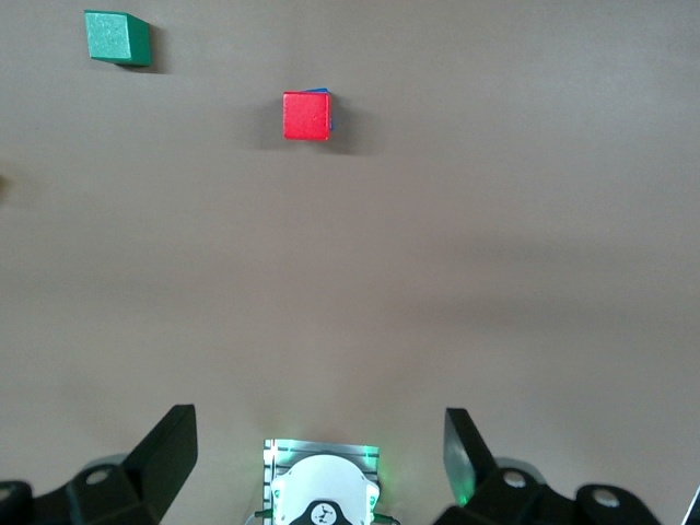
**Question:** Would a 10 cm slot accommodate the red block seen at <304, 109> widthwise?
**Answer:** yes

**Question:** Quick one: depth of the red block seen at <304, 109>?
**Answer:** I'd say 468 mm.

